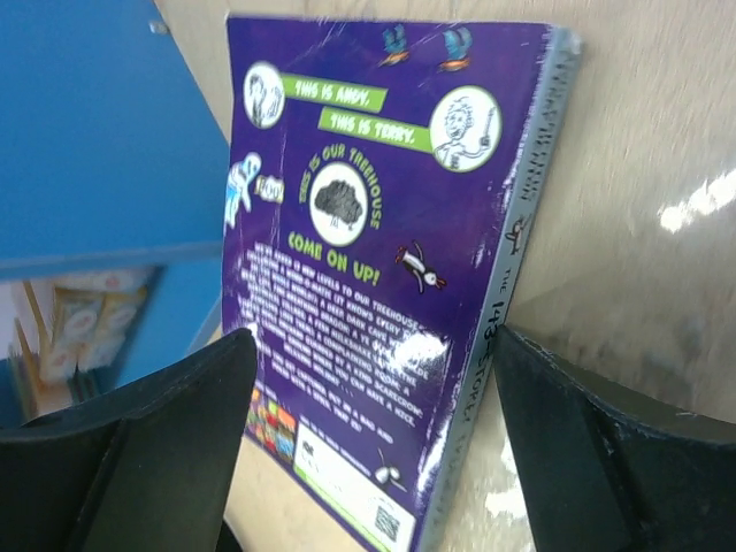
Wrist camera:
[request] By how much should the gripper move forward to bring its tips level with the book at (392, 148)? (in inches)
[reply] About 1.6 inches.
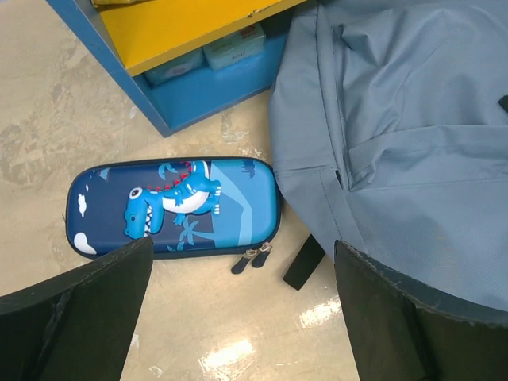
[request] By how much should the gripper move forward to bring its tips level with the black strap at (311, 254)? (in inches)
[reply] About 3.7 inches.
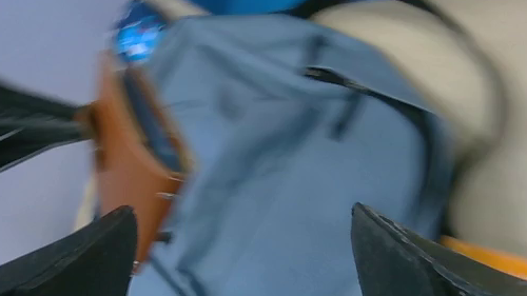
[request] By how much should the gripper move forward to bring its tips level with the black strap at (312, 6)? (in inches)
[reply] About 12.1 inches.
